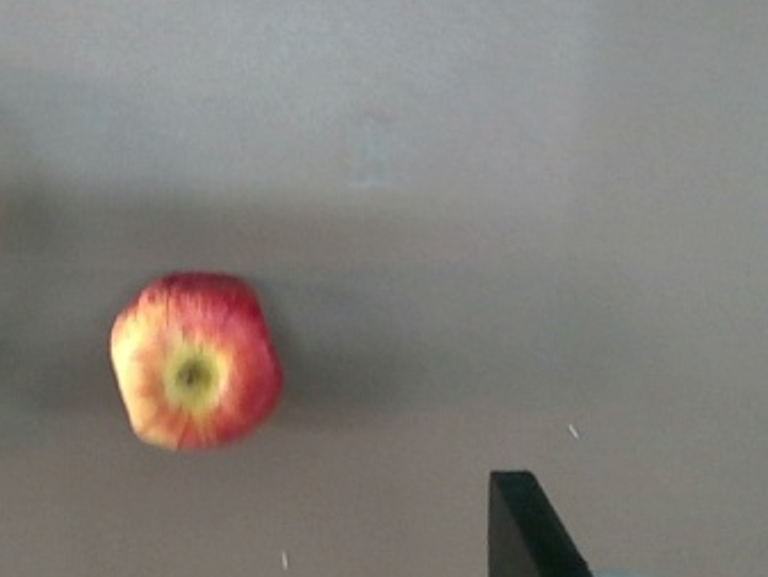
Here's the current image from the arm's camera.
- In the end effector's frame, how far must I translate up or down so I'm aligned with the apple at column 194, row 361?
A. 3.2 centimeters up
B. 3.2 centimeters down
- B
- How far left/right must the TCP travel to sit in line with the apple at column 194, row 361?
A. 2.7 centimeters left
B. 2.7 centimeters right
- A
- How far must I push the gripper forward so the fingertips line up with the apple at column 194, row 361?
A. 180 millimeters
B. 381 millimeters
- A
